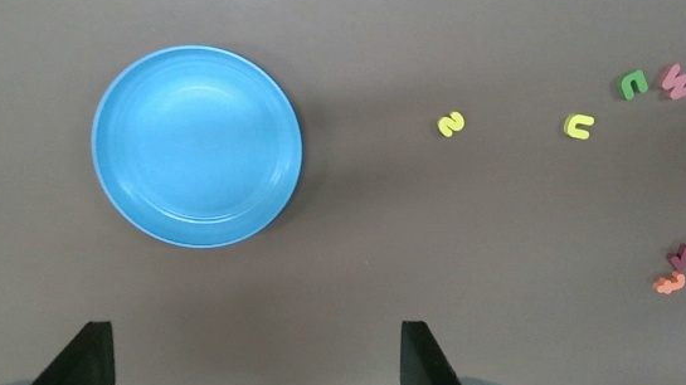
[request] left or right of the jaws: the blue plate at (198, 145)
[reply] left
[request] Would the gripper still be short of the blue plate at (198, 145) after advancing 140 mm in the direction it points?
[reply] yes
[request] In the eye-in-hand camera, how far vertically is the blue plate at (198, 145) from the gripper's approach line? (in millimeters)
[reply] up by 37 mm
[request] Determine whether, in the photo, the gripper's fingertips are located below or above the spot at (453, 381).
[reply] above
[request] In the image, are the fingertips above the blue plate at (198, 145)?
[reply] no
